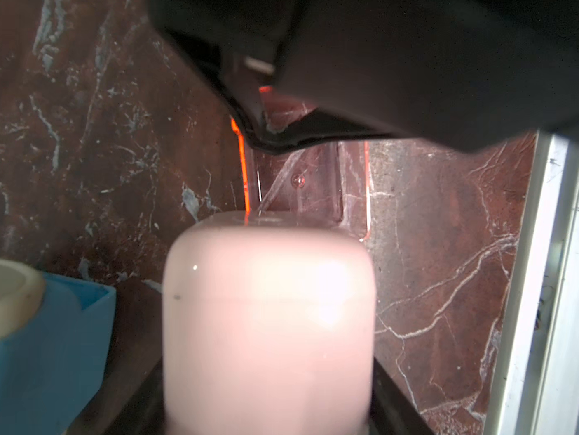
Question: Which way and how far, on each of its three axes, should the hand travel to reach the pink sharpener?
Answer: I'd say 0.0 inches to the right, 1.5 inches up and 0.8 inches back.

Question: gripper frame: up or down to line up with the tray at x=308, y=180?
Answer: For pointing at the tray at x=308, y=180, the required vertical shift in the end effector's frame is up.

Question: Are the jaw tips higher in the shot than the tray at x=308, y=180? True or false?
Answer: False.

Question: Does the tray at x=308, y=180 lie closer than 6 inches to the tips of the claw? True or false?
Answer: true

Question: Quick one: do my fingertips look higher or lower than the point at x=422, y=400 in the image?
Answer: In the image, the fingertips appear higher than the point at x=422, y=400.

